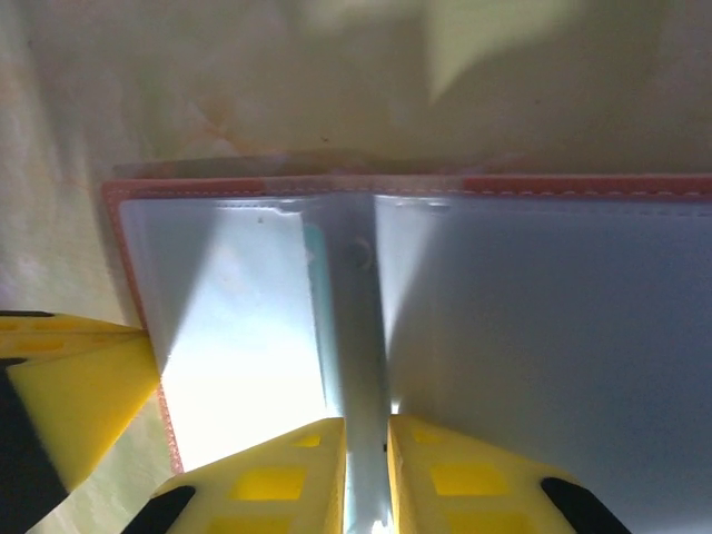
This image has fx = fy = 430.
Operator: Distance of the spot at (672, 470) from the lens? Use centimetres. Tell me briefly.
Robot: Maybe 7 centimetres.
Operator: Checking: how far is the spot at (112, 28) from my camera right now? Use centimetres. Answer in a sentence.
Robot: The camera is 11 centimetres from the spot at (112, 28).
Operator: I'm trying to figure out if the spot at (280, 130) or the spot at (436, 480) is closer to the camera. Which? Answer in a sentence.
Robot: It looks like the spot at (436, 480) is nearer.
